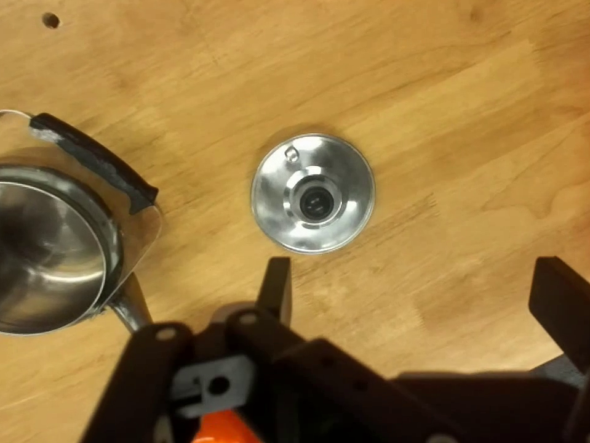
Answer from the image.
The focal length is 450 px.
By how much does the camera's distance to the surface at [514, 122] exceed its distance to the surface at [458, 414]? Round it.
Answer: About 27 centimeters.
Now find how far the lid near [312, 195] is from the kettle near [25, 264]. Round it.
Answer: About 21 centimeters.
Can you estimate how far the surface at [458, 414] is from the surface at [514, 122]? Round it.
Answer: About 33 centimeters.
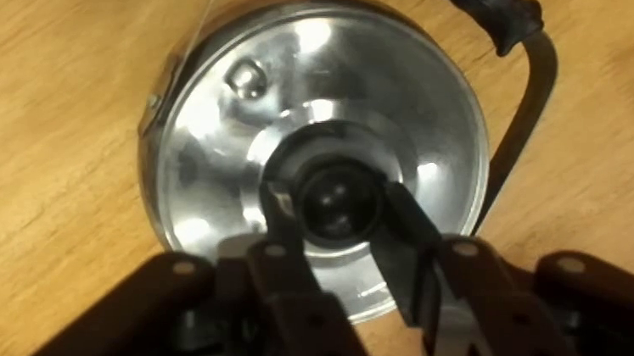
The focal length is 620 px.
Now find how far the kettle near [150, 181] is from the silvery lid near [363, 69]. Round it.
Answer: About 7 centimeters.
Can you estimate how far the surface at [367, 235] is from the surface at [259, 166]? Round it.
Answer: About 3 centimeters.
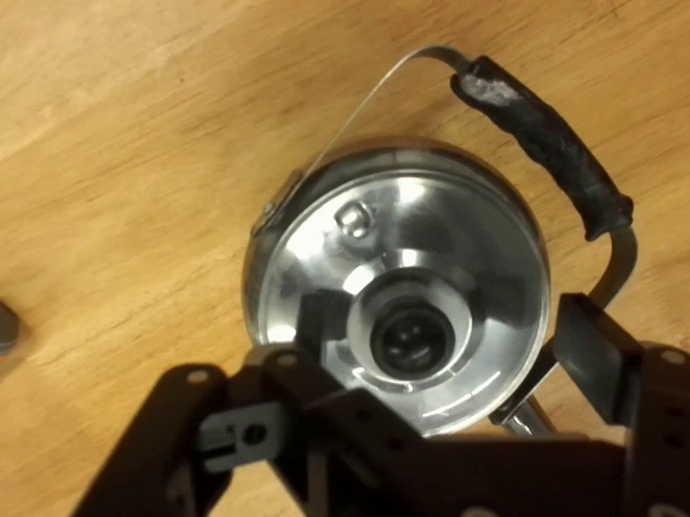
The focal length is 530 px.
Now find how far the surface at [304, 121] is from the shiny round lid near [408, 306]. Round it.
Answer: About 11 centimeters.
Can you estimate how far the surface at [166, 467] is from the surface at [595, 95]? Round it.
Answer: About 23 centimeters.
